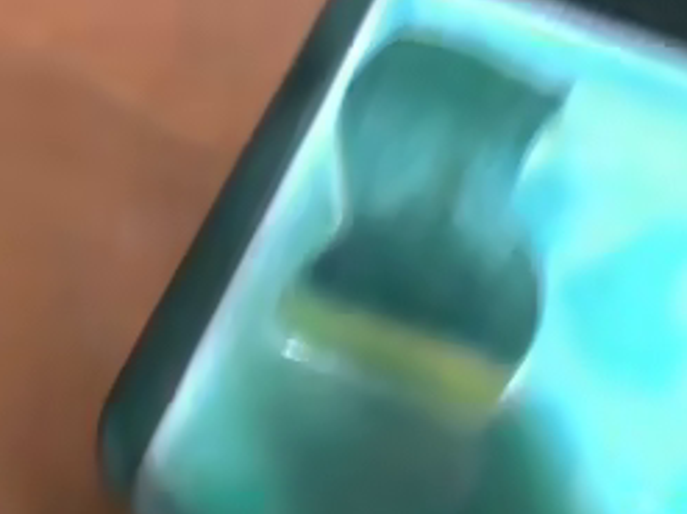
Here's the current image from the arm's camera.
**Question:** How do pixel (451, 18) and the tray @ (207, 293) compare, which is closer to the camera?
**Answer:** The closer one is the tray @ (207, 293).

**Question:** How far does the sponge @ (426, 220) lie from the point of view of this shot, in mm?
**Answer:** Depth: 265 millimetres.

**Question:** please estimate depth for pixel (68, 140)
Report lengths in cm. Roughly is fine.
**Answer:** The camera is 29 centimetres from pixel (68, 140).

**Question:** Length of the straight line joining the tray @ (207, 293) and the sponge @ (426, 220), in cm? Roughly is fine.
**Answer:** About 7 centimetres apart.

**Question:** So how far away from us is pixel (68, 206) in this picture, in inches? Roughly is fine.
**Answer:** Roughly 11 inches from the viewpoint.

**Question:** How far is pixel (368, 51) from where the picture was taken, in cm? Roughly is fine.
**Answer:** Estimated at 33 centimetres.

